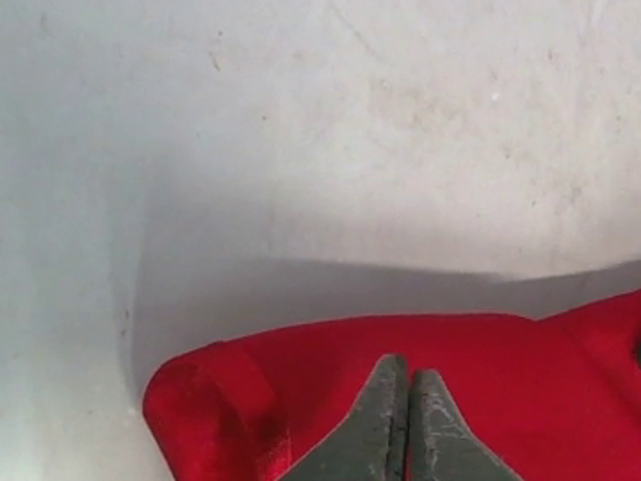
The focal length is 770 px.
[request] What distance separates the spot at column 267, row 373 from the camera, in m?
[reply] 0.15 meters.
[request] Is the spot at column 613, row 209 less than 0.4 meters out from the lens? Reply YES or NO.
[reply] YES.
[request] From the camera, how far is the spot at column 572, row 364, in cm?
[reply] 20 centimeters.
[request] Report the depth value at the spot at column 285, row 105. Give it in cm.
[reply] 17 centimeters.
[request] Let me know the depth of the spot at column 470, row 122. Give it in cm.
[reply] 19 centimeters.
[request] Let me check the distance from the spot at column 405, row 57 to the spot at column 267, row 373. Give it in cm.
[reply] 8 centimeters.
